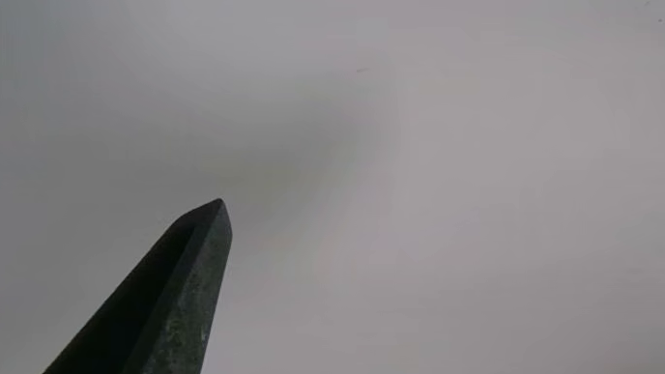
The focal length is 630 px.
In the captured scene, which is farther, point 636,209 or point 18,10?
point 18,10

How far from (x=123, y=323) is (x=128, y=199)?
0.647 feet

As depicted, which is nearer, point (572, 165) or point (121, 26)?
point (572, 165)

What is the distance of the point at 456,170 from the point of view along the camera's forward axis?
0.873ft

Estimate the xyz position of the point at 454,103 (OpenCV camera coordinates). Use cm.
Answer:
(5.3, -3.6, 26.7)

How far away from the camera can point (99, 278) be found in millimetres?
280

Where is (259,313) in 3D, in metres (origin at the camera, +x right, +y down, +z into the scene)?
(-0.031, 0.055, 0.272)

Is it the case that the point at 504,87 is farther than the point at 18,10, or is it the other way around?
the point at 18,10

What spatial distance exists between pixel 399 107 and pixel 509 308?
0.326ft

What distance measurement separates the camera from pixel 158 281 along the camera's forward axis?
0.329 feet

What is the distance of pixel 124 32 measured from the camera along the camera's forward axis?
283mm

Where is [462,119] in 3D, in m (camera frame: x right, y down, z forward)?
(0.056, -0.029, 0.267)

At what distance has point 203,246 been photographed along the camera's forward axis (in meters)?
0.111

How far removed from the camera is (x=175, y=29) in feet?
0.921

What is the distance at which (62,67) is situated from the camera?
0.934ft

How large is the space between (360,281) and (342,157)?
54 mm

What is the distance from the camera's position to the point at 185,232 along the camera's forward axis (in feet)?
0.376

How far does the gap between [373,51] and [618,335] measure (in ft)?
0.536

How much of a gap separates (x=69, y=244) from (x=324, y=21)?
0.476 ft

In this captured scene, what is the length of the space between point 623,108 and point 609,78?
0.57 inches

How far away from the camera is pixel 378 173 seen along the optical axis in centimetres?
26.9
